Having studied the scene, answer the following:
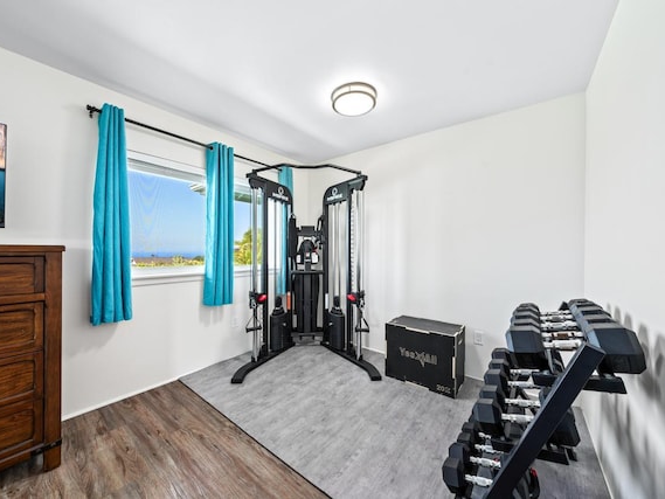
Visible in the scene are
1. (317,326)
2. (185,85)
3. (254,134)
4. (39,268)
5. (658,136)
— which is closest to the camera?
(658,136)

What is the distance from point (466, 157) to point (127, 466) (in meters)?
3.46

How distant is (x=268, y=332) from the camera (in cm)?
300

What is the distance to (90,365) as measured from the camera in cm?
197

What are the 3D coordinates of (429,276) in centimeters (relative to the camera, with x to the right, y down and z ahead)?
(102, 29, 287)

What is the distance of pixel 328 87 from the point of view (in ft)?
6.76

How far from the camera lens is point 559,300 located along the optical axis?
7.38 ft

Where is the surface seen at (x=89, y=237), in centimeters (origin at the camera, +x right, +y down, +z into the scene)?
(-187, -9, 197)

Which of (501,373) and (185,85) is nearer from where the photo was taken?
(501,373)

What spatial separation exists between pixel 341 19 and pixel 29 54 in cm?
207

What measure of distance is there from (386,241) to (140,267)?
253 cm

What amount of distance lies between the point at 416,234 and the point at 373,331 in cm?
129

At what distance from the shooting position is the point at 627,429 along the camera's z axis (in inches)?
47.4

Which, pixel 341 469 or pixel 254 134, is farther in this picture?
pixel 254 134

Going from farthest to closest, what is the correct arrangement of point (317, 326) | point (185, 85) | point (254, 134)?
point (317, 326) → point (254, 134) → point (185, 85)

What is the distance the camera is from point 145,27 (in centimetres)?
149

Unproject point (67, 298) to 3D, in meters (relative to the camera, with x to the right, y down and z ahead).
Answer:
(-1.96, 0.36, 1.89)

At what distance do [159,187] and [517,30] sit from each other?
2.95m

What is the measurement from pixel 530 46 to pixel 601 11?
0.31 m

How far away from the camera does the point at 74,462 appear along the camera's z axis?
148cm

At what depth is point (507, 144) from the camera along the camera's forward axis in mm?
2442

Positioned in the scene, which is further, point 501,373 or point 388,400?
point 388,400

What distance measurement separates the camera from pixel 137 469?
145cm
